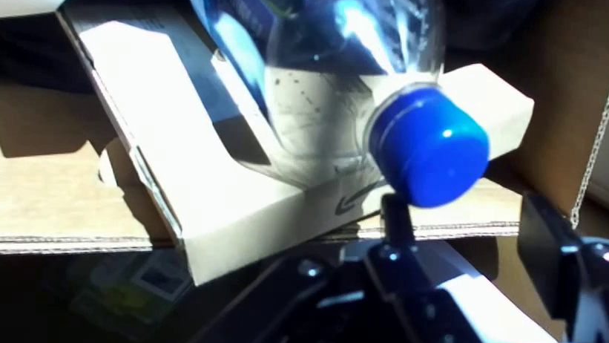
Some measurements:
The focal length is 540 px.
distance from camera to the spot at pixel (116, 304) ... 18 in.
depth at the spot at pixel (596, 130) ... 8 in.
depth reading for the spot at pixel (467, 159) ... 6 in.
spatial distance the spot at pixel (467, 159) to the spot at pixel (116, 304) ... 15 in.
